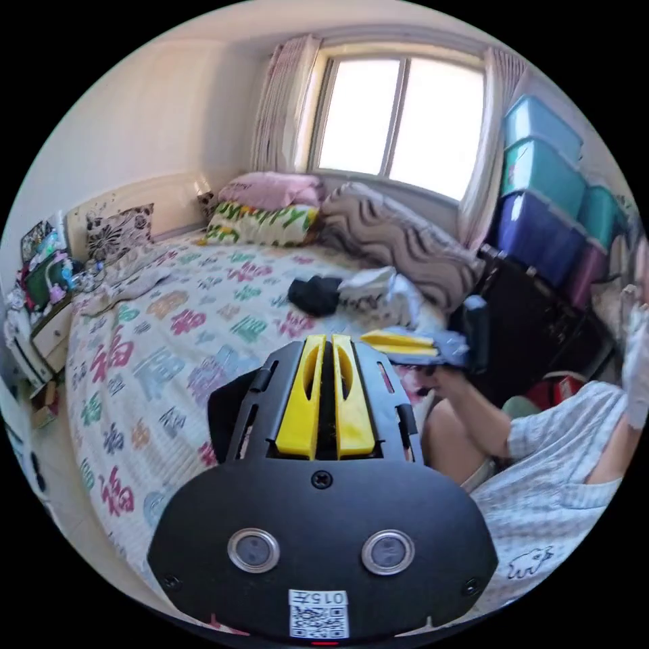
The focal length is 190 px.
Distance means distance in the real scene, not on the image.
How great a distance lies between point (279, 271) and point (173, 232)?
137.1 cm

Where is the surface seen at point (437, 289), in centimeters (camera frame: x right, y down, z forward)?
(48.5, -18.0, 73.8)

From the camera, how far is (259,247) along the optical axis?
1.063m

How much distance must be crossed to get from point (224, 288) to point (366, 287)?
0.529 m

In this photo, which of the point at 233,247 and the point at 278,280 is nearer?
the point at 278,280

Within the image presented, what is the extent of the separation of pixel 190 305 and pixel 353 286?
569mm

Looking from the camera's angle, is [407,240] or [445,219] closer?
[407,240]

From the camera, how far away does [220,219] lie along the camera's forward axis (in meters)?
1.138

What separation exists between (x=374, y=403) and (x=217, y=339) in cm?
50.7

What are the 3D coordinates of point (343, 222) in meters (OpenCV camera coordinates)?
(0.089, -0.602, 0.959)

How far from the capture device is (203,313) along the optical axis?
53.9 cm

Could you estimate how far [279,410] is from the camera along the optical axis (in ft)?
0.237

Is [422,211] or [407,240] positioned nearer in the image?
[407,240]

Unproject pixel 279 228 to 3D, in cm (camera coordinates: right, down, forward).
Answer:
(-29.3, -62.6, 105.0)

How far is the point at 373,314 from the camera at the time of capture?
64.3 cm

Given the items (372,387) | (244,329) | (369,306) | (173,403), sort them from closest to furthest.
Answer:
(372,387), (173,403), (244,329), (369,306)

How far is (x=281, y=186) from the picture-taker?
3.453 feet

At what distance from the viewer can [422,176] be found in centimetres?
103.5

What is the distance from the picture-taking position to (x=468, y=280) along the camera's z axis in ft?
2.214

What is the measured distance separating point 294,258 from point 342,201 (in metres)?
0.454

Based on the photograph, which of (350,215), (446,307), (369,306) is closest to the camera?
(369,306)

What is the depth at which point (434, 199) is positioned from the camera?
0.972m

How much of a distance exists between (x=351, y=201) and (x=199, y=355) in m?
1.055
